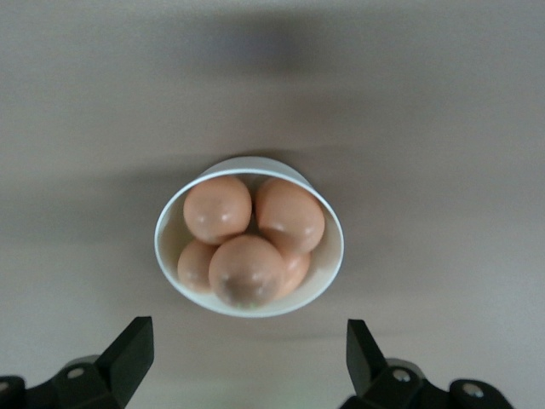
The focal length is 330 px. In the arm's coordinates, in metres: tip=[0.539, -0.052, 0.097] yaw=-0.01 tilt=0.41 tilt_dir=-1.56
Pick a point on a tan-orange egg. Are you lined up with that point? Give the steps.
Tan-orange egg: pixel (288, 212)
Going straight down, the gripper lands at: (254, 284)
Offset right in the image ≈ 0.020 m
Offset up in the image ≈ 0.030 m
Image right, in the arm's axes = (cos(yaw), sin(yaw)) = (cos(-0.01), sin(-0.01)) = (1.000, -0.010)
Image up, in the arm's axes = (-sin(yaw), cos(yaw)) = (0.010, 1.000)
Move = offset right × image right + offset up × image up = 0.020 × (1.000, -0.010) + 0.030 × (0.010, 1.000) = (0.020, 0.030) m
Target = tip + move = (0.539, -0.052) + (0.020, 0.030) = (0.559, -0.022) m
Length of the move = √(0.020² + 0.030²) = 0.036 m
Lined up (within 0.02 m)? 0.036 ≥ 0.02, so no
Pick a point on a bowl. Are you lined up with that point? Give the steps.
Bowl: pixel (252, 169)
Going straight down, the gripper lands at: (254, 284)
Offset right in the image ≈ -0.001 m
Offset up in the image ≈ 0.058 m
Image right, in the arm's axes = (cos(yaw), sin(yaw)) = (cos(-0.01), sin(-0.01)) = (1.000, -0.010)
Image up, in the arm's axes = (-sin(yaw), cos(yaw)) = (0.010, 1.000)
Move = offset right × image right + offset up × image up = -0.001 × (1.000, -0.010) + 0.058 × (0.010, 1.000) = (0.000, 0.058) m
Target = tip + move = (0.539, -0.052) + (0.000, 0.058) = (0.539, 0.006) m
Length of the move = √(0.000² + 0.058²) = 0.058 m
Lined up (within 0.02 m)? 0.058 ≥ 0.02, so no
